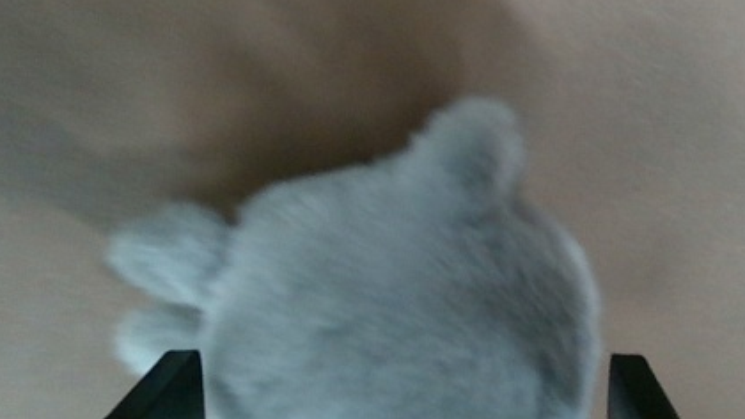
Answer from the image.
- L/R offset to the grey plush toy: Left 0.003m.
